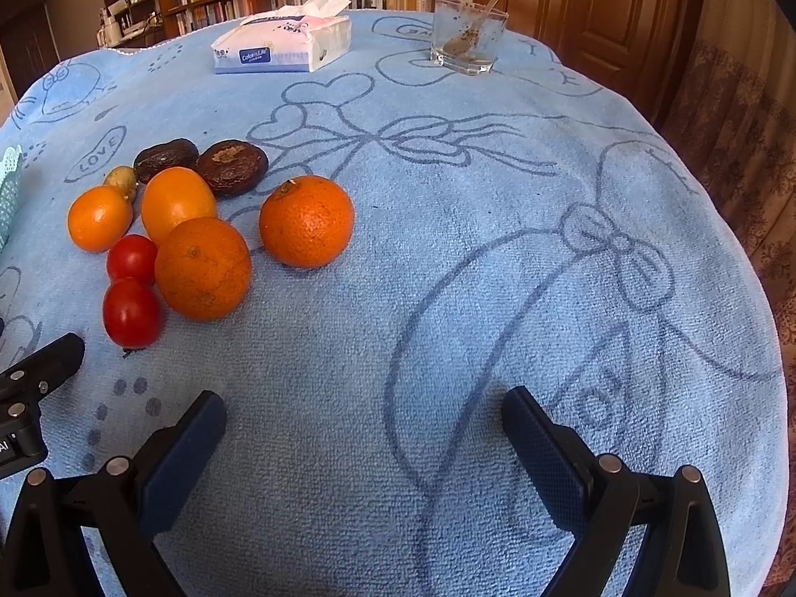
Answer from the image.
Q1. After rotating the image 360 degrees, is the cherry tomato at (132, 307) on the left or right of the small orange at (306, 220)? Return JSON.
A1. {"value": "left"}

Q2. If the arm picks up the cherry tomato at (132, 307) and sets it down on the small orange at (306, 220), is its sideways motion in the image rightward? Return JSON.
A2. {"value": "yes"}

